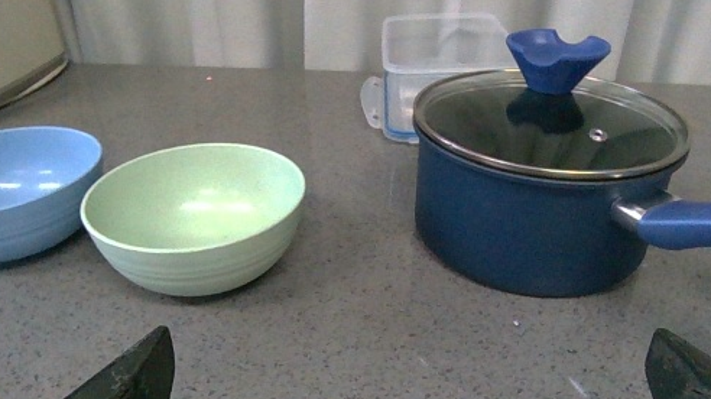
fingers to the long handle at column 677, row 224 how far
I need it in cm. 23 centimeters in a straight line.
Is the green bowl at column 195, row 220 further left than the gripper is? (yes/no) Yes.
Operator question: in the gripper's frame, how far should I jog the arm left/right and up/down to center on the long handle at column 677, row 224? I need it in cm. It's 15 centimeters to the right and 7 centimeters down in the gripper's frame.
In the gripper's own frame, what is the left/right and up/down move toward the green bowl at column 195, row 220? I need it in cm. The sideways and vertical offset from the gripper's axis to the green bowl at column 195, row 220 is 12 centimeters to the left and 14 centimeters down.
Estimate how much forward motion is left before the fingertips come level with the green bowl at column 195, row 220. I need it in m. That'd be 0.27 meters.
